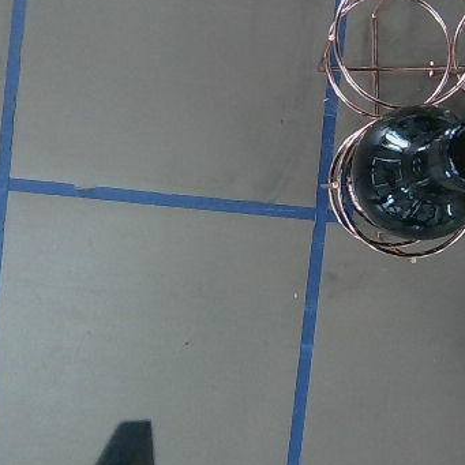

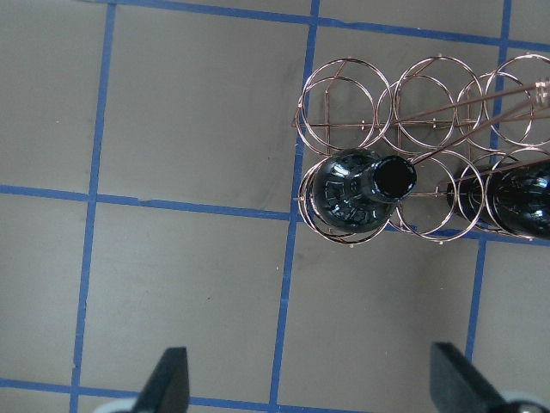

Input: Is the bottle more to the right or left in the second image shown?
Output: right
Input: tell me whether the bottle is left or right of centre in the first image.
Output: right
